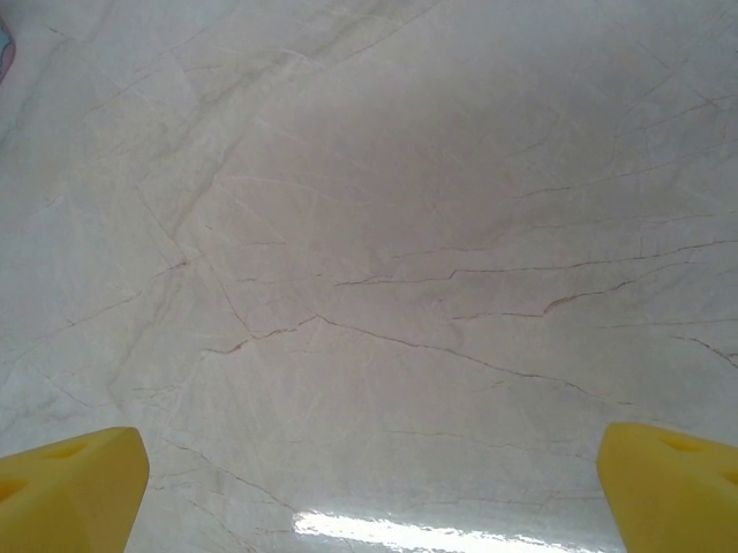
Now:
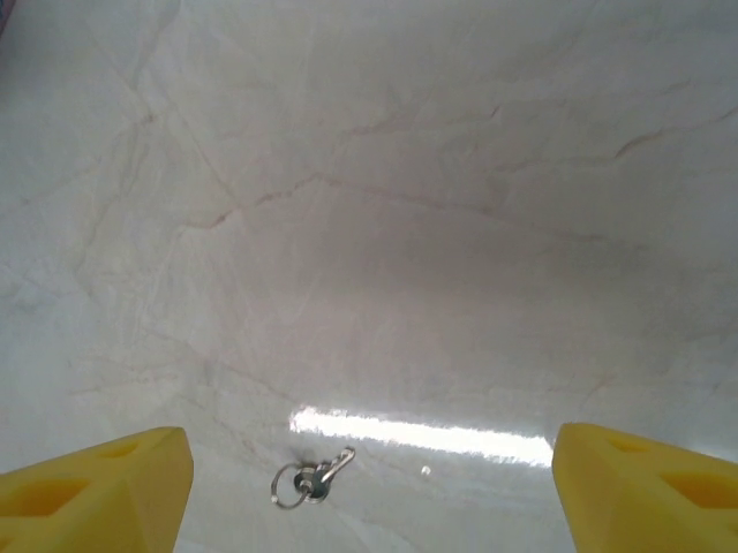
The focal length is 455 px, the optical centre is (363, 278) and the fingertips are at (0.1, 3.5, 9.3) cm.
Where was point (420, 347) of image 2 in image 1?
[401, 462]
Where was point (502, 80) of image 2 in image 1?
[456, 250]
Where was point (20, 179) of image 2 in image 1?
[69, 305]
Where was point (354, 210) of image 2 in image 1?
[347, 345]
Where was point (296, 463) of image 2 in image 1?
out of view
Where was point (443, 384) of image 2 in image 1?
[420, 496]
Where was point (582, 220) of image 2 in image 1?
[524, 361]
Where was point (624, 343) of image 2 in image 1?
[564, 463]
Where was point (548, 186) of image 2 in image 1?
[495, 333]
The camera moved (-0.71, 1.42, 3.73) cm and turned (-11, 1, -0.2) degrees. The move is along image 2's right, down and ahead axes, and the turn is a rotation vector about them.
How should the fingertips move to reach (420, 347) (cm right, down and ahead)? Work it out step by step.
In image 1: (401, 462)
Lens distortion: small
With the camera's turn undone = (401, 462) rotated by (11, -1, 0.2) degrees = (391, 367)
Disparity in x = 391 - 420 = -29 px
Pixels from centre = 391 - 363 = 28 px
Depth = (focal length * move right - pixels from centre * move ahead) / disparity = (455 * (-0.71) - 28 * 3.73) / (-29) = (-323.05 - 104.44) / (-29) = -427.49 / (-29) = 14.7 cm
Right of the camera = (x - centre x) * depth / focal length = (420 - 363) * 14.7 / 455 = 1.8 cm
Down from the camera = (y - centre y) * depth / focal length = (347 - 278) * 14.7 / 455 = 2.2 cm
From the fingertips = (right, down, depth) - fingertips = (1.8, 2.2, 14.7) - (0.1, 3.5, 9.3) = (1.7, -1.3, 5.4) cm
Between the fingers? no
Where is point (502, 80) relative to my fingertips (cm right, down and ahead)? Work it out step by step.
In image 1: (456, 250)
Lens distortion: small
With the camera's turn undone = (456, 250) rotated by (11, -1, 0.2) degrees = (451, 161)
Disparity in y = 161 - 80 = 81 px
Pixels from centre = 161 - 278 = -117 px
Depth = (focal length * move down - pixels from centre * move ahead) / disparity = (455 * 1.42 - (-117) * 3.73) / 81 = (646.1 - (-436.41)) / 81 = 1082.51 / 81 = 13.4 cm
Right of the camera = (x - centre x) * depth / focal length = (502 - 363) * 13.4 / 455 = 4.1 cm
Down from the camera = (y - centre y) * depth / focal length = (80 - 278) * 13.4 / 455 = -5.8 cm
From the fingertips = (right, down, depth) - fingertips = (4.1, -5.8, 13.4) - (0.1, 3.5, 9.3) = (4.0, -9.3, 4.1) cm
Between the fingers? no
